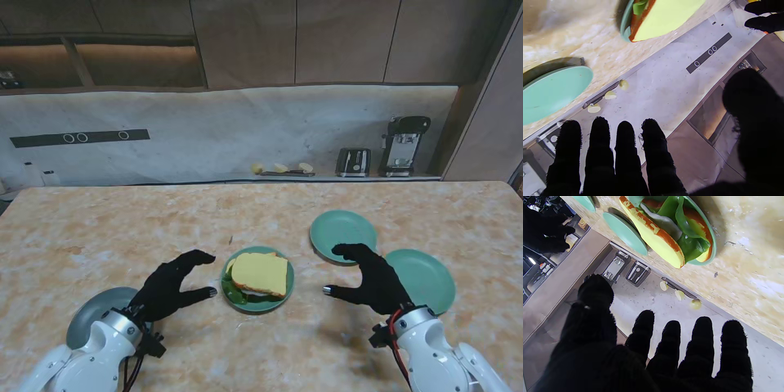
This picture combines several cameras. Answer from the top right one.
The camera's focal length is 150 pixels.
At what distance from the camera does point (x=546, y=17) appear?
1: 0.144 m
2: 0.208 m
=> 1: 0.144 m
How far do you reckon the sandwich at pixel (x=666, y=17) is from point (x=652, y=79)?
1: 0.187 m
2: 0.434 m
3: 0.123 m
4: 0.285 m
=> 2: 0.434 m
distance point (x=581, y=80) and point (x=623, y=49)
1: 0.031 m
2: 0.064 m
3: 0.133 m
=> 3: 0.133 m
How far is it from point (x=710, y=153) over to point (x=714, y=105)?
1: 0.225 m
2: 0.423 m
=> 1: 0.225 m
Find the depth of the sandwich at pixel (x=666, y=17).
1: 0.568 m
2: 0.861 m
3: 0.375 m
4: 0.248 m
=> 4: 0.248 m
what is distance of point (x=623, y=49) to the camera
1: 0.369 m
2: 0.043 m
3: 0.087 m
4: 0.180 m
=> 1: 0.369 m
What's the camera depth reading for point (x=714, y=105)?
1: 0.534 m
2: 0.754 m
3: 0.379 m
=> 2: 0.754 m
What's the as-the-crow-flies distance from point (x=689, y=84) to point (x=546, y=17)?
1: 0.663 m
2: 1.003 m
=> 1: 0.663 m
